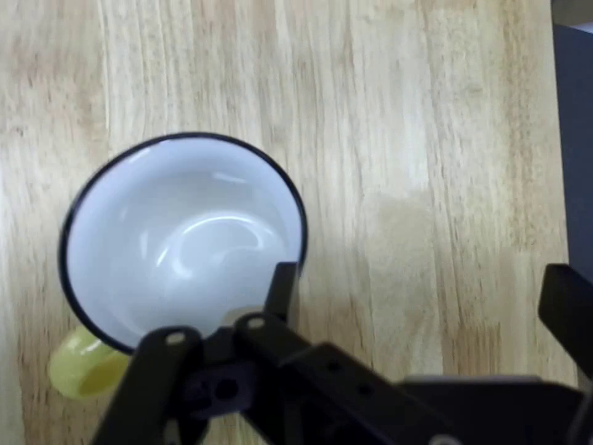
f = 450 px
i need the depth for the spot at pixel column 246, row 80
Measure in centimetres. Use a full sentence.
The spot at pixel column 246, row 80 sits 29 centimetres from the camera.
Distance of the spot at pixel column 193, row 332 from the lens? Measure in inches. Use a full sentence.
The depth of the spot at pixel column 193, row 332 is 4 inches.
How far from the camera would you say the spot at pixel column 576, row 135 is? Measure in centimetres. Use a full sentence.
The spot at pixel column 576, row 135 sits 65 centimetres from the camera.
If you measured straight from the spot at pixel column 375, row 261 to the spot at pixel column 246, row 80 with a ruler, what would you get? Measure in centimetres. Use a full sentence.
Between the spot at pixel column 375, row 261 and the spot at pixel column 246, row 80, the distance is 14 centimetres.
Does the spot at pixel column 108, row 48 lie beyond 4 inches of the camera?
yes
